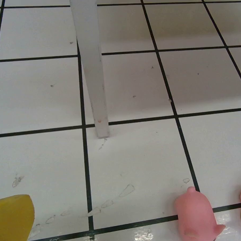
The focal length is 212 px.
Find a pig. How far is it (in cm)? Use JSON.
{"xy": [196, 221], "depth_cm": 16.1}
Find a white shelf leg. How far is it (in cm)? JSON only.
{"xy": [93, 70], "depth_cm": 13.0}
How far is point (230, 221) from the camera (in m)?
0.187
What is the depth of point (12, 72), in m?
0.242
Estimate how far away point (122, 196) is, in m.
0.190
